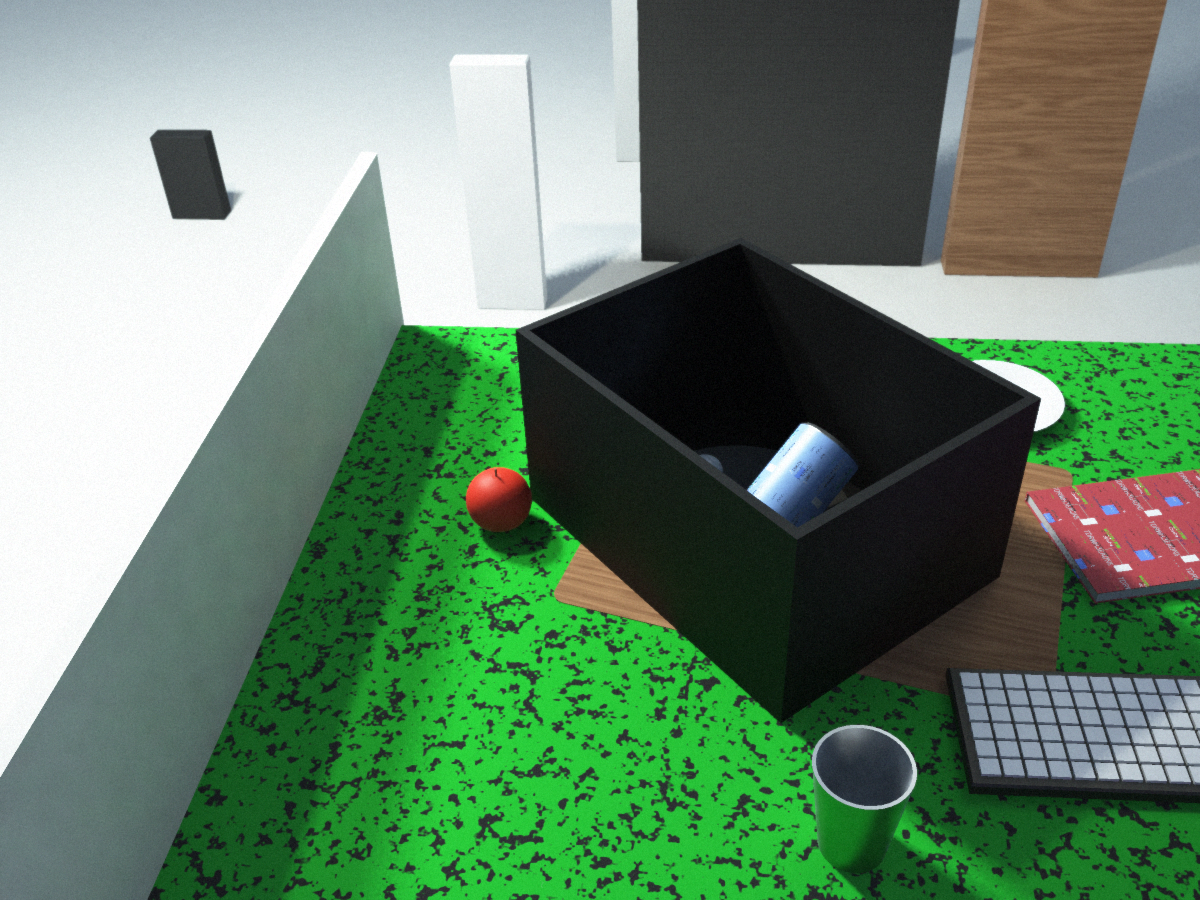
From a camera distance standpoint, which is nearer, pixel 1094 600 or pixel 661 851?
pixel 661 851

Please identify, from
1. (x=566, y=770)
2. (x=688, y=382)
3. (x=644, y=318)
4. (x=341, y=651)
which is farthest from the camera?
(x=688, y=382)

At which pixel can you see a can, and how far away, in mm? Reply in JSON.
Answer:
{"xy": [805, 474], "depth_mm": 1181}

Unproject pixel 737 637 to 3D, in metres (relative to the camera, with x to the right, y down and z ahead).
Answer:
(0.123, 0.168, 1.060)

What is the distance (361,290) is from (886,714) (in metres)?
0.790

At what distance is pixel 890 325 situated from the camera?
1.164 m

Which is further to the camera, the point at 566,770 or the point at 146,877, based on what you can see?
the point at 566,770

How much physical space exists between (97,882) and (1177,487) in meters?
1.100

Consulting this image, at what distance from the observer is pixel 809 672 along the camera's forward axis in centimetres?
104.3

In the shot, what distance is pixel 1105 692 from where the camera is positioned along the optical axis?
105.3 cm

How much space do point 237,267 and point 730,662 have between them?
100.74 inches

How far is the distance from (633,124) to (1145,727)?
115.58 inches

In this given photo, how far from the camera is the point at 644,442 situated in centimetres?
105.9

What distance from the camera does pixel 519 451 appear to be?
1.386m

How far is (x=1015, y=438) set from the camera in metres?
1.066

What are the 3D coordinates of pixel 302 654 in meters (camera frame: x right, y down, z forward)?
(-0.287, 0.197, 1.145)

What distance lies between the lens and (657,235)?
10.391 ft

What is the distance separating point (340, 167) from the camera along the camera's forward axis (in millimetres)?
3782
